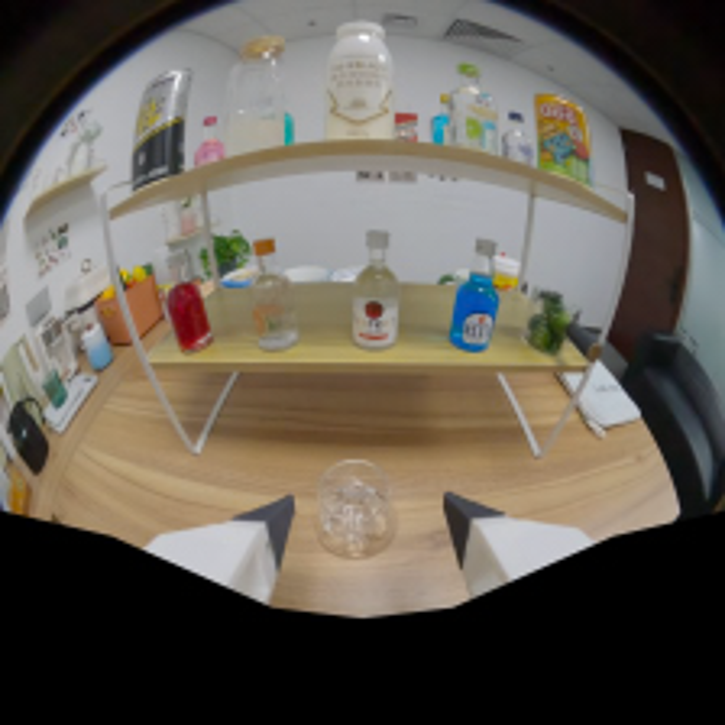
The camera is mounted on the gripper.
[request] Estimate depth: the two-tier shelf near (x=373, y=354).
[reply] 0.241 m
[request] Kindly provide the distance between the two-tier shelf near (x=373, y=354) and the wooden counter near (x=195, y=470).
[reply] 0.283 m
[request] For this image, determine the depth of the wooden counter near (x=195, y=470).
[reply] 0.308 m
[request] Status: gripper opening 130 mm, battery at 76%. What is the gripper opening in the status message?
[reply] The gripper opening is 130 mm.
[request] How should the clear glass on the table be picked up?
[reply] Gently, by its sides, keeping it upright
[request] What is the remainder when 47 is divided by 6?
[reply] 5
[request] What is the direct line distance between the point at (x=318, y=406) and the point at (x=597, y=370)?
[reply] 0.577 m
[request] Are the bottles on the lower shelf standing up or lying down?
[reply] Standing upright
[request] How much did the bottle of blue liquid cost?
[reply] I can't tell its price from the photo.
